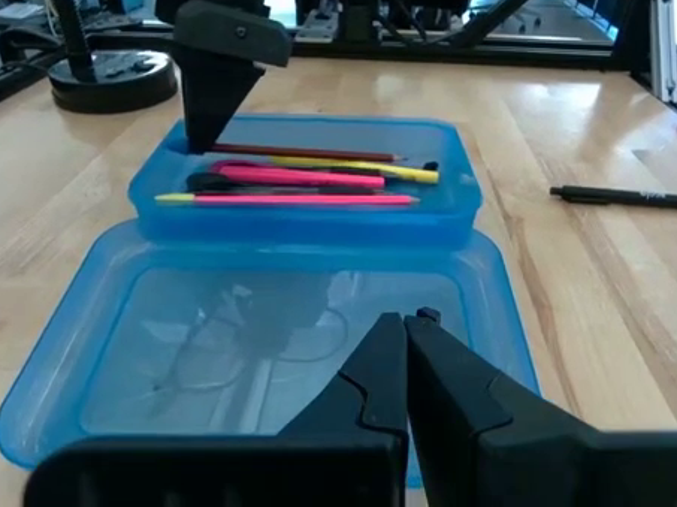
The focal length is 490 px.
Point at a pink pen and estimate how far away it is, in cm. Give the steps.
Pixel: (244, 171)
Edges: (212, 168), (383, 187)
Span in pixels = sqrt((383 - 212)**2 + (187 - 168)**2) = 172 px
Physical span ~ 12.8 cm
Distance = focal length * physical span / span in pixels = 490 * 12.8 / 172 = 36.5 cm
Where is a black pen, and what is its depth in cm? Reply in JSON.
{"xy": [582, 195], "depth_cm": 36.3}
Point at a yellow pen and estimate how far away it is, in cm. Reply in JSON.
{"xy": [416, 175], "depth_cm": 37.0}
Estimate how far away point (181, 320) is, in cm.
25.6
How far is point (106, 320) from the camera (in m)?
0.247
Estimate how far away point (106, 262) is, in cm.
25.9
